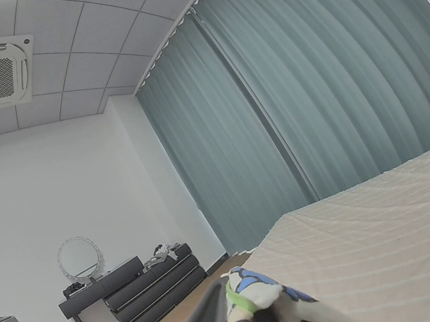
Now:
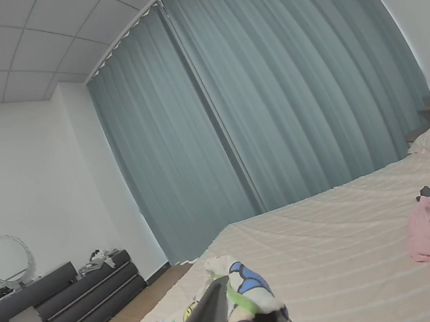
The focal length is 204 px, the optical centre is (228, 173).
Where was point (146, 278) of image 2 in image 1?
[206, 269]
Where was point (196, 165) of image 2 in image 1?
[249, 160]
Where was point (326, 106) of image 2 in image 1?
[369, 92]
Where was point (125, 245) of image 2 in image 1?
[186, 239]
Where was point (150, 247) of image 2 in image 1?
[210, 240]
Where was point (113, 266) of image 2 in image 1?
[176, 259]
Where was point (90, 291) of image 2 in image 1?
[155, 282]
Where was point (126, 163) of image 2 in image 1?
[182, 164]
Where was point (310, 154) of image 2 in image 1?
[358, 140]
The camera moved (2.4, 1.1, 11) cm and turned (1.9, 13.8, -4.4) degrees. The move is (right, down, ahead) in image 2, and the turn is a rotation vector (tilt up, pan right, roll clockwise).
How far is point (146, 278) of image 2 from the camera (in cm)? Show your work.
In image 1: (206, 269)
Lens distortion: too large to triangulate
Depth by eye ≈ 223.8 cm
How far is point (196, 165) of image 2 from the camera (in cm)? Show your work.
In image 1: (249, 160)
Lens distortion: small
With the camera's turn undone = (249, 160) rotated by (-1.9, -13.8, 4.4) degrees = (200, 167)
Disparity in x = 200 - 196 = 4 px, too small to triangulate
Depth by eye ≈ 203.3 cm
